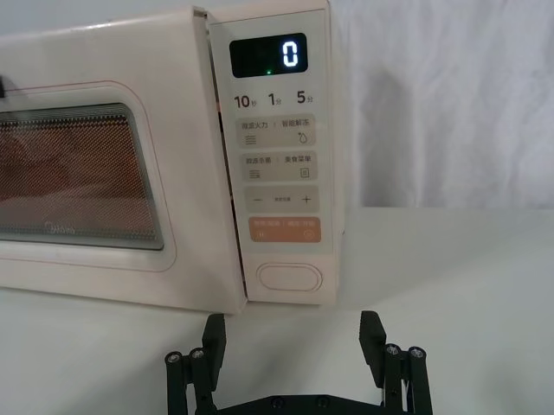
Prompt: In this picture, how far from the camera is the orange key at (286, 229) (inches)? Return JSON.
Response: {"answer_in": 10.9}

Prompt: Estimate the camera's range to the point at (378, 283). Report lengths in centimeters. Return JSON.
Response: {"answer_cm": 34.6}

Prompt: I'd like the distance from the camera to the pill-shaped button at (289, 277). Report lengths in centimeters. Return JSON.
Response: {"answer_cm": 29.5}

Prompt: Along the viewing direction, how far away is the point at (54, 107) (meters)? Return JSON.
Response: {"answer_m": 0.277}

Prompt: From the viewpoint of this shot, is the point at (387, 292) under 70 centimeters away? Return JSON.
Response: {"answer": true}

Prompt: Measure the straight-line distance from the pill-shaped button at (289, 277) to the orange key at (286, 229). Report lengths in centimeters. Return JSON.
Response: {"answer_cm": 4.7}

